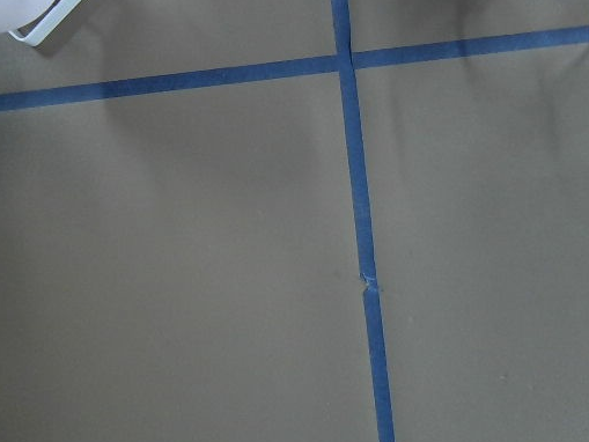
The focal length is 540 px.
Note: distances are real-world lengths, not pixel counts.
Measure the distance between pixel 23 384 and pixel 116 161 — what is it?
15.3 cm

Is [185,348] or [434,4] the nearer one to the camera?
[434,4]

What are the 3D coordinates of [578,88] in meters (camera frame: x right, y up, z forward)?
(0.169, 0.079, 0.316)

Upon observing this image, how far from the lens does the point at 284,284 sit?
1.093 feet

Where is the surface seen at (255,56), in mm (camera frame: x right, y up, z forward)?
(-23, 98, 318)

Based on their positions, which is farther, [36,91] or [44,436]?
[44,436]

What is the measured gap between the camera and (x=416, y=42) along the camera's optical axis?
31.5 centimetres

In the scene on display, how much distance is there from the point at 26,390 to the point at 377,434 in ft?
0.730

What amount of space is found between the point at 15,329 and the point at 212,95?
19.0 centimetres

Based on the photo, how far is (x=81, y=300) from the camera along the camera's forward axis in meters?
0.337

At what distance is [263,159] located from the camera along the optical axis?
325 mm

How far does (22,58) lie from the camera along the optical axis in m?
0.322

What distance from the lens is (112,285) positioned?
1.101 feet

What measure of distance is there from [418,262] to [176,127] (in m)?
0.168

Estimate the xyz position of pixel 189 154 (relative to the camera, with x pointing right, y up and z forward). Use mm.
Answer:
(-64, 40, 326)

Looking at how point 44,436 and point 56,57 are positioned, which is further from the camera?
point 44,436

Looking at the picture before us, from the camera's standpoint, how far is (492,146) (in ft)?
1.053

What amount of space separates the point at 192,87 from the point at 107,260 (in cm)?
11.8

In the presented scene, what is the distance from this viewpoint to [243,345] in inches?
13.30

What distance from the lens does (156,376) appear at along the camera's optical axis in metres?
0.341

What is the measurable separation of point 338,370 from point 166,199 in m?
0.150
